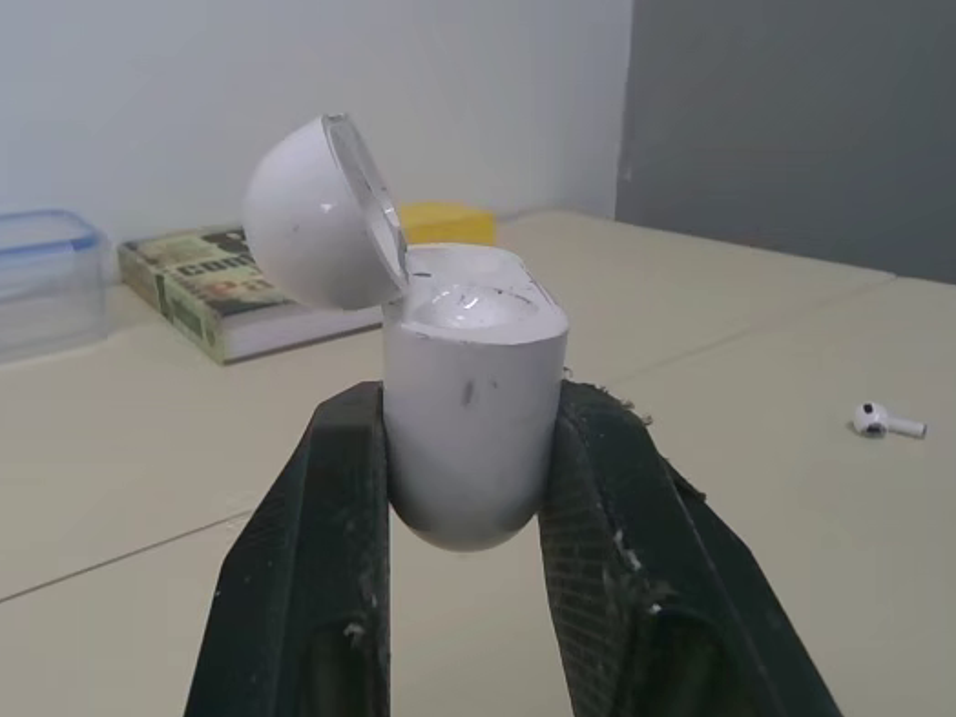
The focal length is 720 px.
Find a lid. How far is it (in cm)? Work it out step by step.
Position in the image: (325, 239)
Endpoints: (287, 137), (353, 309)
Apparent size = √((353 − 287)² + (309 − 137)²) = 184 px
Physical size ≈ 1.9 cm
Distance from the camera = focal length × physical size / apparent size = 720 × 1.9 / 184 = 7.4 cm
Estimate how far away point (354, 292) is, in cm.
7.6
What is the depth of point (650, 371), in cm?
42.1
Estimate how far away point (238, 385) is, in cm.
41.6
